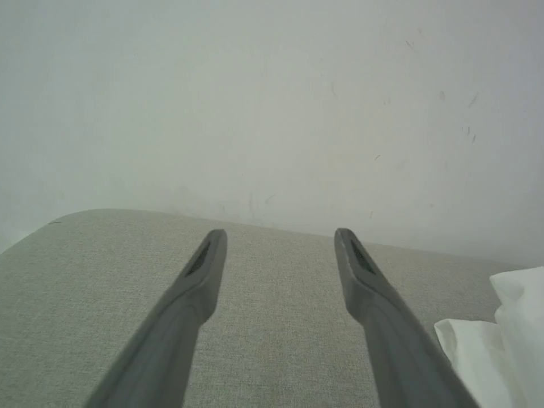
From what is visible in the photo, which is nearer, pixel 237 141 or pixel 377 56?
pixel 377 56

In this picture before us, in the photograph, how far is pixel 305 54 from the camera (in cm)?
47.4

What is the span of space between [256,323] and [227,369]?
52mm

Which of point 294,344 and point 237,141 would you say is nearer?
point 294,344

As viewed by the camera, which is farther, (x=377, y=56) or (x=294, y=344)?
(x=377, y=56)

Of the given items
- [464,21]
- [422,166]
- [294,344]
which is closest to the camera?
[294,344]

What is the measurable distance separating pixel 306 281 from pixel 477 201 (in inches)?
18.93

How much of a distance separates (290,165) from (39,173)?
532 millimetres

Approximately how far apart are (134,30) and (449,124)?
0.58 metres

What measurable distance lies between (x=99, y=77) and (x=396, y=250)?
0.60 m

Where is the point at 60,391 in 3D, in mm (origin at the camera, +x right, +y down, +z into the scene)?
(-148, 131, 190)

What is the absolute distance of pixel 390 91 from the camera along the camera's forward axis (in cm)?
48.7

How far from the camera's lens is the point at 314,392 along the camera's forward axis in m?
0.21

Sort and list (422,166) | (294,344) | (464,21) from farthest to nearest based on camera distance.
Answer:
(422,166)
(464,21)
(294,344)

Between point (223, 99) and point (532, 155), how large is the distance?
620 millimetres

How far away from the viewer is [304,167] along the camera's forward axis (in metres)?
0.56

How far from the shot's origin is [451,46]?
0.45 metres

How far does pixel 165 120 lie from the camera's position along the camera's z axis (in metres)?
0.54

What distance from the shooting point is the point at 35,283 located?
11.39 inches

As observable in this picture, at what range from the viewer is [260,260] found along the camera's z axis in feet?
1.19

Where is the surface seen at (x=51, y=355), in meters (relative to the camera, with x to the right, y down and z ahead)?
(-0.172, 0.118, 0.214)

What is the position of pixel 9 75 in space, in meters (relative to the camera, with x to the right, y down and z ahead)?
(-0.479, -0.234, 0.520)

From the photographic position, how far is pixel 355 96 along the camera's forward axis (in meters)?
0.50
